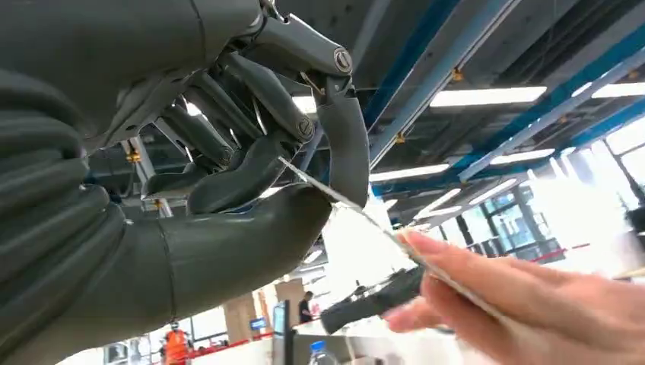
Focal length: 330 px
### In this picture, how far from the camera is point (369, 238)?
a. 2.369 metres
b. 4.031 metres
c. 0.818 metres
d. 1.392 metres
b

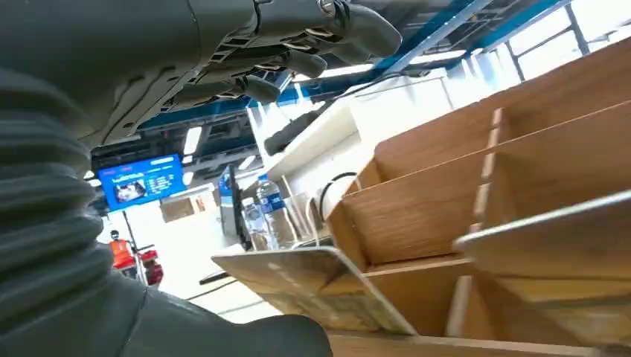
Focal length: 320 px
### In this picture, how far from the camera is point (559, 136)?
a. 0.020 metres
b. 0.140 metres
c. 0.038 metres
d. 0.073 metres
b

